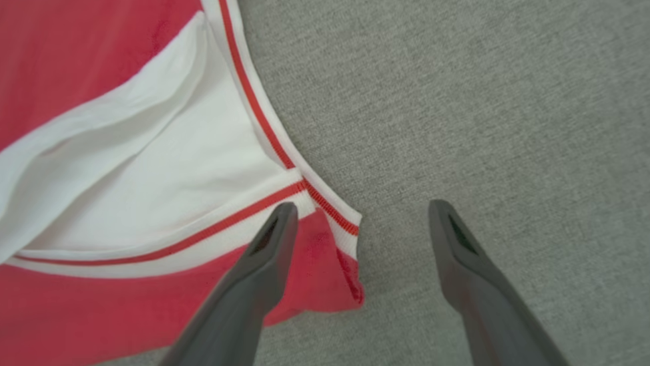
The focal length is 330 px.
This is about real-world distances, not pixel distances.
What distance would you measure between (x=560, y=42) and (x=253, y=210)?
0.128 m

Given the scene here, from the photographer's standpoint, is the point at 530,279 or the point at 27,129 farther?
the point at 27,129

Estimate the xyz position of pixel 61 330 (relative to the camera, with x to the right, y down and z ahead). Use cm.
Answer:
(-12.0, 6.7, 15.3)

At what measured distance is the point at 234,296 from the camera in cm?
7.2

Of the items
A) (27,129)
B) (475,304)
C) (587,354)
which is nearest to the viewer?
(475,304)

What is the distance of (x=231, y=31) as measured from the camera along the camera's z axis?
5.43 inches

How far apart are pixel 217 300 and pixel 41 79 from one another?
0.165 metres

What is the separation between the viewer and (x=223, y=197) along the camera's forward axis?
0.133 metres

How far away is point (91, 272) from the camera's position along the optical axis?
145mm

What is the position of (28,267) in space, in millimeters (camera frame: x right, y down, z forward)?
(-133, 38, 152)

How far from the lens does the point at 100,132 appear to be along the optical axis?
138 millimetres

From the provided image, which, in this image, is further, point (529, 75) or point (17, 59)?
point (17, 59)

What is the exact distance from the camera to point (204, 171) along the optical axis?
133 mm

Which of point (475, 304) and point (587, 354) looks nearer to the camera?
point (475, 304)

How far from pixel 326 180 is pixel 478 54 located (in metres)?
0.073

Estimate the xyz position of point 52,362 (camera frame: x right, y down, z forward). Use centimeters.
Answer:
(-12.5, 8.3, 15.3)

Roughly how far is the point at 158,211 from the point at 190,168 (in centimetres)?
2.3

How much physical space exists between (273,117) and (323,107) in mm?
21

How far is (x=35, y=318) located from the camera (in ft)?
0.505

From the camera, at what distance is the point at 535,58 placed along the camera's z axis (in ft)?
0.365

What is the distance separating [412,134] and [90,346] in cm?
16.6

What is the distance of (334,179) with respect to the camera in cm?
12.6

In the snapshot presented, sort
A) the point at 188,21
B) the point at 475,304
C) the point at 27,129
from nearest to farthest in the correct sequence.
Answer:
the point at 475,304
the point at 188,21
the point at 27,129
